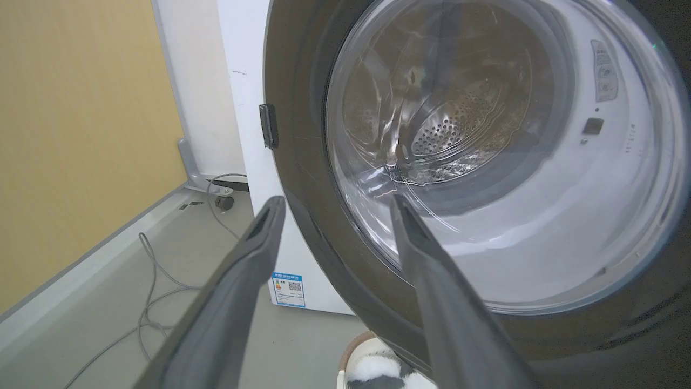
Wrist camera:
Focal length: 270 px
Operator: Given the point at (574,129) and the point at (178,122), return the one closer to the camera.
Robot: The point at (574,129), it seems.
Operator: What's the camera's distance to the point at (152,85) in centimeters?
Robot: 85 cm from the camera.
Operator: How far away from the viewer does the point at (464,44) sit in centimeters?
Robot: That's 34 cm.
